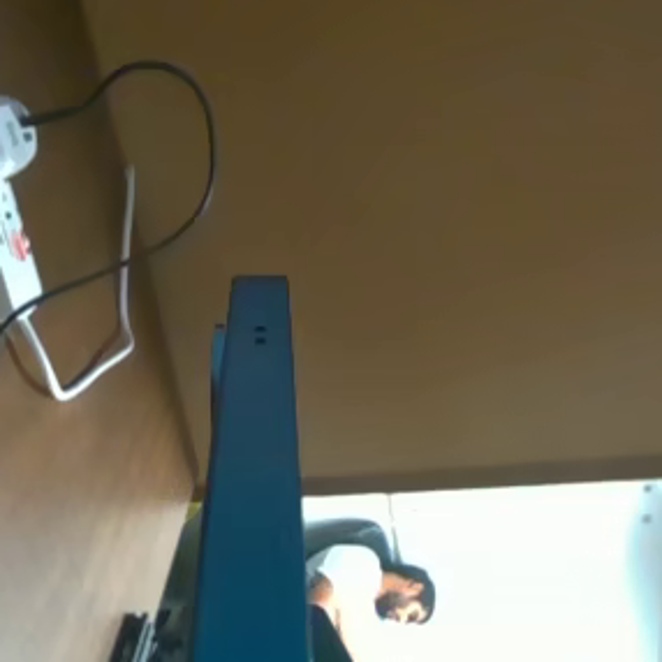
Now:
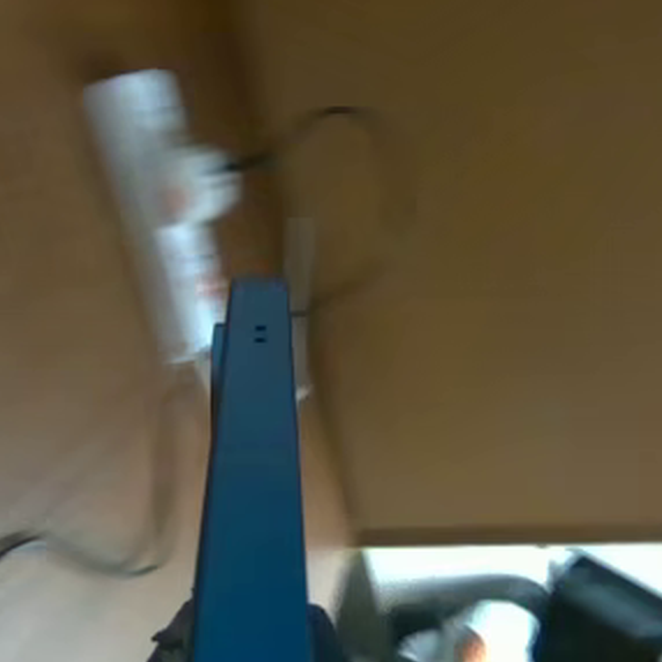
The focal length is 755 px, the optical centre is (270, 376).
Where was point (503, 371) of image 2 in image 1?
[337, 325]
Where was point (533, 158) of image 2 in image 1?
[363, 118]
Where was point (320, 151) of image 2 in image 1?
[155, 101]
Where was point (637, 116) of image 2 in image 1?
[458, 82]
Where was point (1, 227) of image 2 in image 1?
out of view
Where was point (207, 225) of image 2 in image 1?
[29, 177]
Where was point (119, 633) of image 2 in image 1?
out of view
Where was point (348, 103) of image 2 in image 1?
[182, 52]
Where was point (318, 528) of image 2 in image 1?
[158, 483]
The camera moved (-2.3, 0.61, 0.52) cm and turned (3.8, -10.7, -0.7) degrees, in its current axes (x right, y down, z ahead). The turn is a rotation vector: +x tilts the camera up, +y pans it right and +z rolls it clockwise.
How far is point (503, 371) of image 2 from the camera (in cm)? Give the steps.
Same point in image 1: (337, 325)
Lens distortion: small
Corrected for the turn = (337, 325) rotated by (-3.8, 10.7, 0.7) degrees = (483, 376)
Parallax in x = 483 − 503 = -20 px
Pixels from centre = 483 − 270 = 213 px
Depth = (focal length × move right − pixels from centre × move ahead) / parallax = (755 × (-2.3) − 213 × 0.52) / (-20) = (-1736.5 − 110.76) / (-20) = -1847.26 / (-20) = 92.4 cm
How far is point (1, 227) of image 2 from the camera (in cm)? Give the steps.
Same point in image 1: out of view, so can't triangulate
Estimated depth ≈ 39.5 cm
